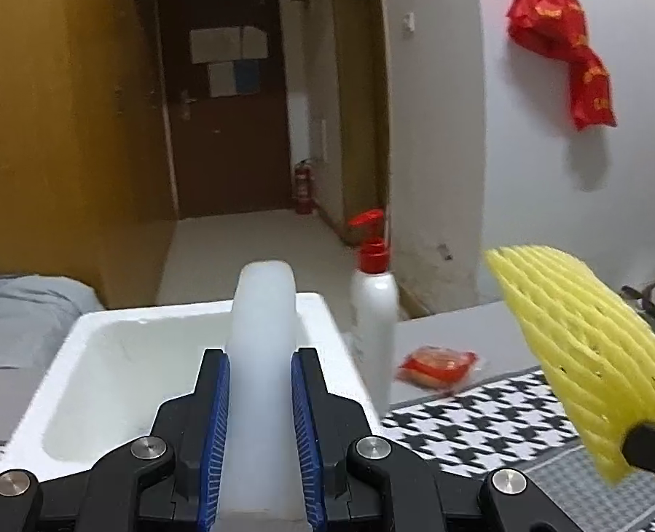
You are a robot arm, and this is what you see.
Which is nearest the camera out of the point at 344,404 and the point at 7,99?
=> The point at 344,404
Along the viewing direction, how far away is the point at 114,249 in centimetres? Roughly is fine.
=> ~153 cm
For this image, determine the depth of the point at 22,227. Give it in centimetres. Roughly is fine.
=> ~120 cm
Which object has the greater depth, the point at 430,383 or the point at 52,27?
=> The point at 52,27
Report the depth value at the point at 334,275. Give it in centimetres. Roughly is fine.
=> ~265 cm
Straight-line distance, the point at 334,275 to the point at 22,227 in centimetres? Roughly is fine.
=> ~178 cm
what's the real distance the point at 114,249 to the point at 7,99
Give it in centimetres. Roughly is fine.
=> ~69 cm
